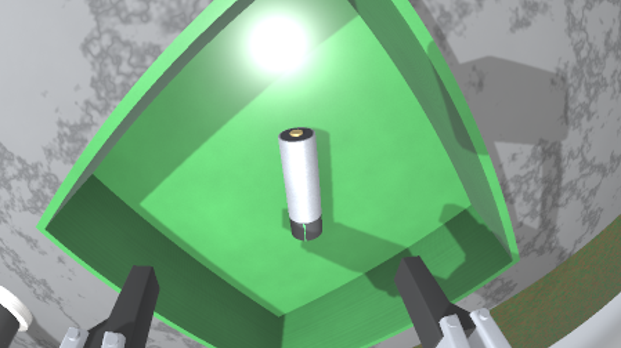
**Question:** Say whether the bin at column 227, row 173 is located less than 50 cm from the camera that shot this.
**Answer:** Yep.

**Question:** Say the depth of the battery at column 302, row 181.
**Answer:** The depth is 17.6 cm.

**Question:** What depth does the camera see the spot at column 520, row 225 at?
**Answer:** 25.2 cm, roughly.

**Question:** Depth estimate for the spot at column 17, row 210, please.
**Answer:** 19.2 cm or so.

